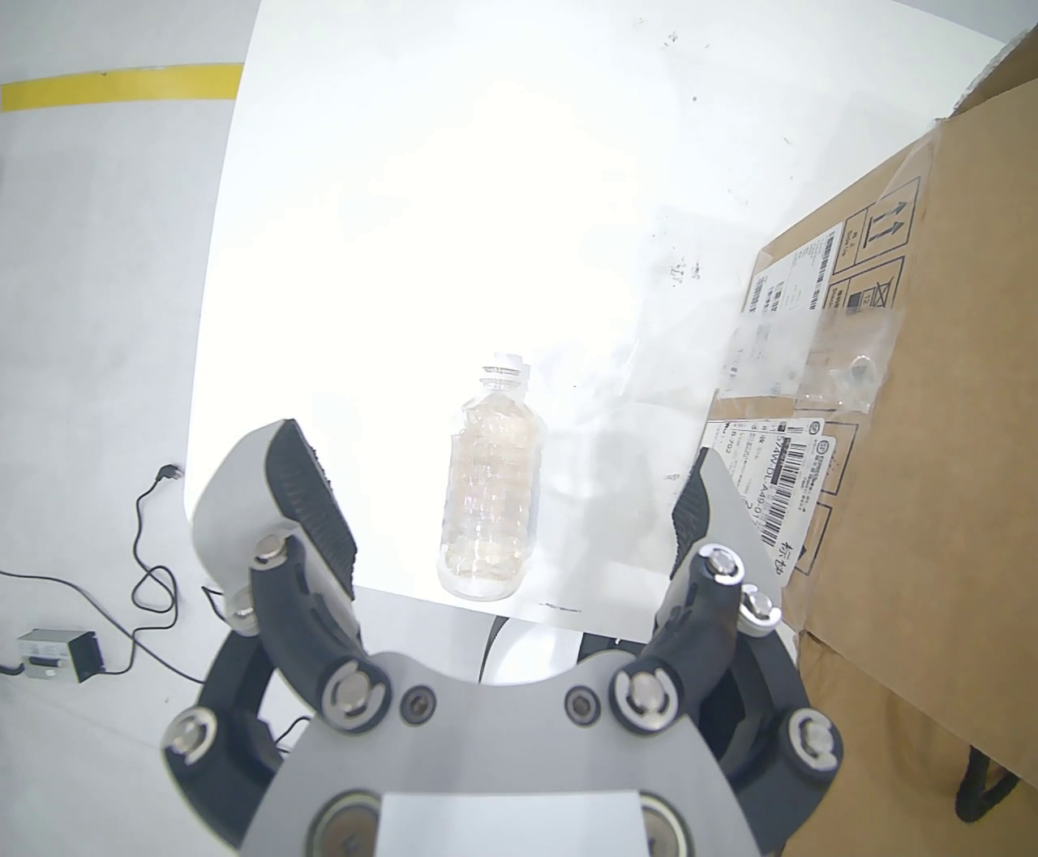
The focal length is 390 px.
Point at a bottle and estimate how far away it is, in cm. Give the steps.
Pixel: (495, 445)
Opposite edges: (448, 471), (533, 482)
Span in pixels = √((533 - 448)² + (482 - 471)²) = 86 px
Actual span ≈ 5.6 cm
Depth = focal length × actual span / span in pixels = 390 × 5.6 / 86 = 25.4 cm
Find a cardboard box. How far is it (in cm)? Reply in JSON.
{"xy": [913, 575], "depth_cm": 12.3}
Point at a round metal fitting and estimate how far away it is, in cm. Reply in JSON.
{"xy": [581, 700], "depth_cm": 5.9}
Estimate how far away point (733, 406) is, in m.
0.28
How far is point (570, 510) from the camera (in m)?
0.33
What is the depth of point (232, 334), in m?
0.34
